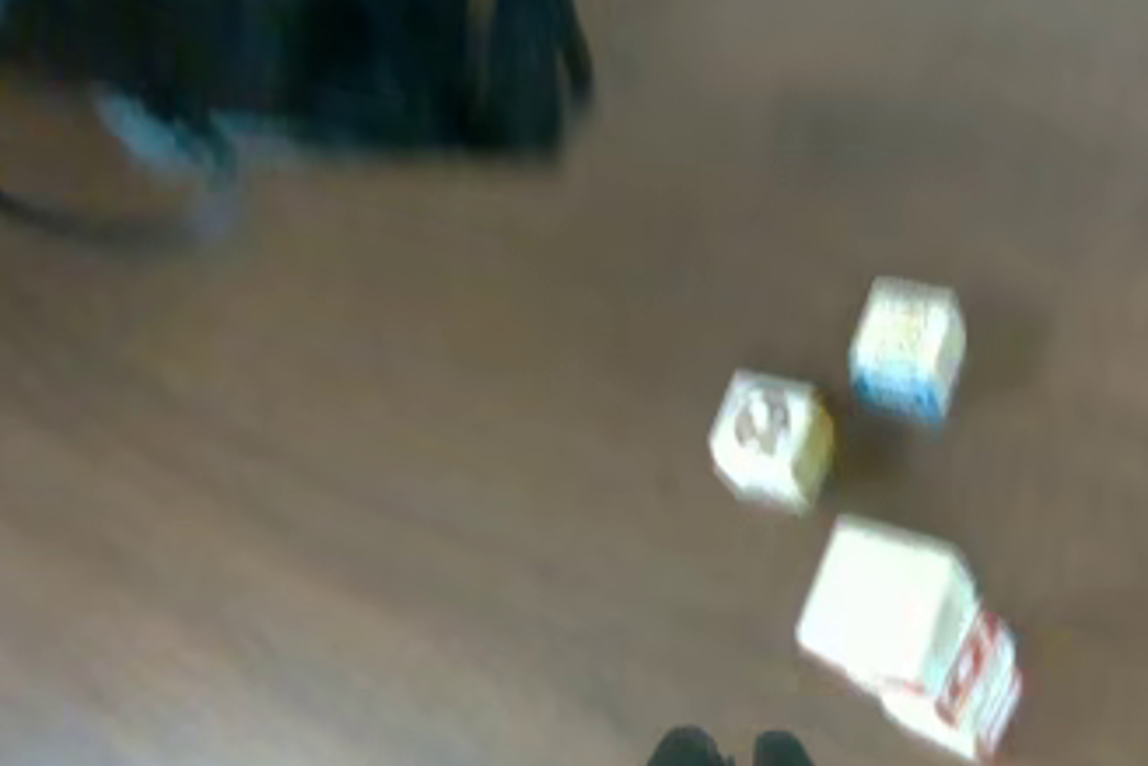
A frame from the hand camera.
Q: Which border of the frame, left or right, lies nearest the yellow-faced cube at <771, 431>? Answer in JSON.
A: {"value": "right"}
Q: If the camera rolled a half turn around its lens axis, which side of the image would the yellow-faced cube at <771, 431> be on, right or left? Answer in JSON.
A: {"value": "left"}
